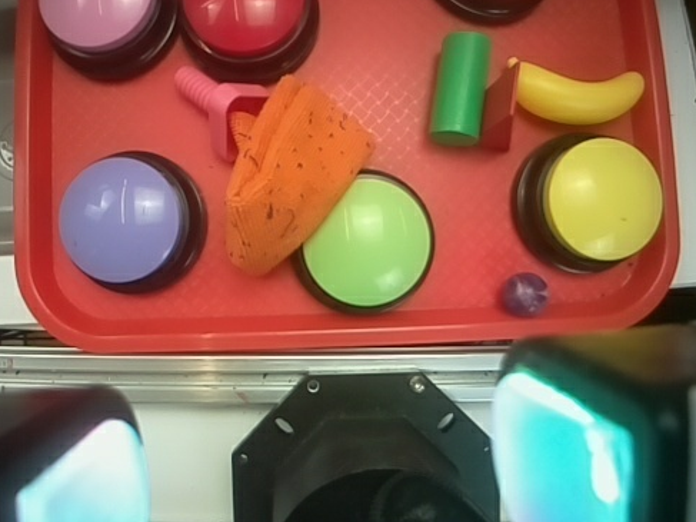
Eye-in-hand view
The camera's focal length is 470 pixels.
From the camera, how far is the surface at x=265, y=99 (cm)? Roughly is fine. Roughly 26 cm
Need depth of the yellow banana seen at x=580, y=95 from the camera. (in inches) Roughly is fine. Roughly 11 in
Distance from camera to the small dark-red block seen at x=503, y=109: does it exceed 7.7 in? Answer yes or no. Yes
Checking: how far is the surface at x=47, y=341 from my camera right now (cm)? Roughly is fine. Roughly 28 cm
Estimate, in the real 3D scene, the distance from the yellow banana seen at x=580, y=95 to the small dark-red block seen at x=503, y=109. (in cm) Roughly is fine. Roughly 6 cm
